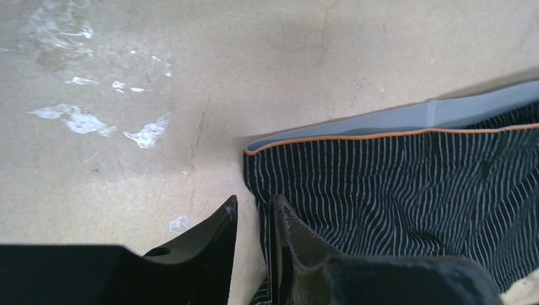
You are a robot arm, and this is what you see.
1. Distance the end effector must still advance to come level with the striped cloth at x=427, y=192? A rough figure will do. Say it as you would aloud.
Two inches
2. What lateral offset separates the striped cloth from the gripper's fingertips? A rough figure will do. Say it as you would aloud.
Five inches right
